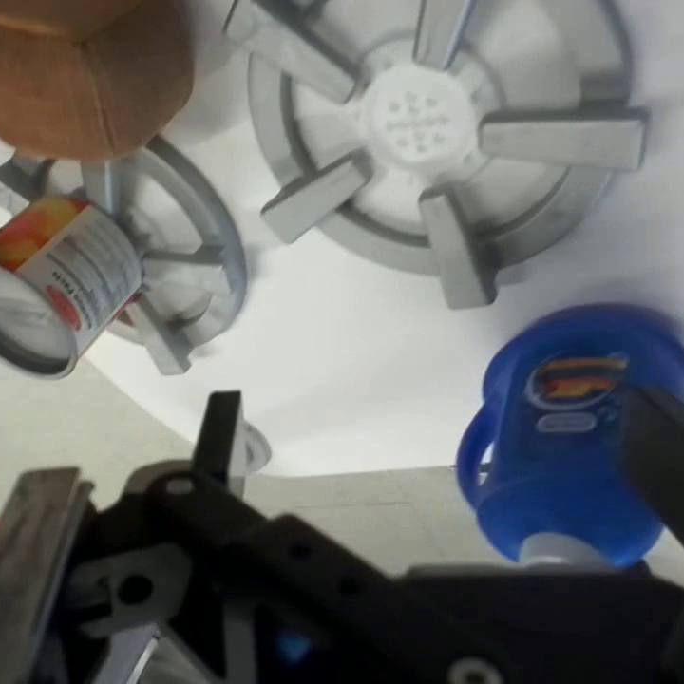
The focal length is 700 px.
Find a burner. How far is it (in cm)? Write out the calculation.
Position in the image: (420, 115)
Opposite edges: (264, 153), (642, 153)
Span in pixels = 642 - 264 = 378 px
Actual span ≈ 13.5 cm
Depth = focal length × actual span / span in pixels = 700 × 13.5 / 378 = 25.0 cm
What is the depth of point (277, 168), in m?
0.28
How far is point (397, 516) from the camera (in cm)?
117.7
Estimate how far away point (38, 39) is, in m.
0.21
